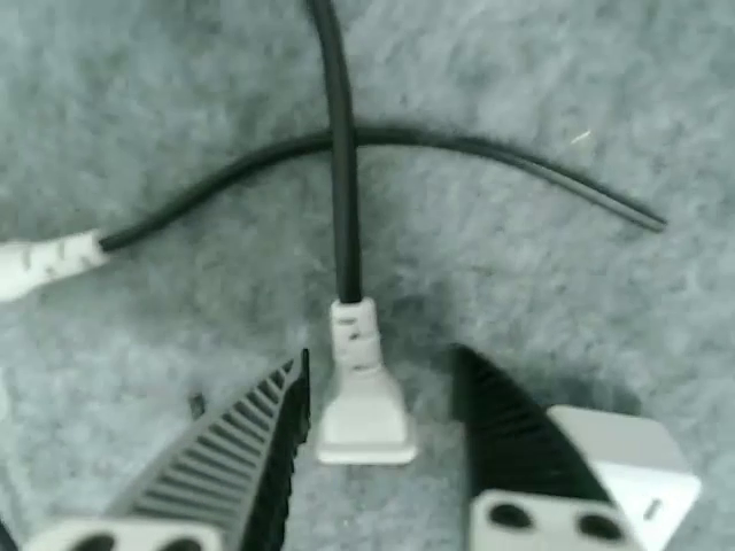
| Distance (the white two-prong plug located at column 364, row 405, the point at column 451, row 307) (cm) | 3.1 |
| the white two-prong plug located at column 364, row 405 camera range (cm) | 11.9 |
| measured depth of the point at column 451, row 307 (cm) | 12.2 |
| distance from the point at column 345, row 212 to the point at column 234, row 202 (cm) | 2.6 |
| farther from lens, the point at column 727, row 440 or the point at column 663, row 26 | point at column 727, row 440 |
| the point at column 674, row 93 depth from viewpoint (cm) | 10.1 |
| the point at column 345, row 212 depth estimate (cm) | 10.9 |
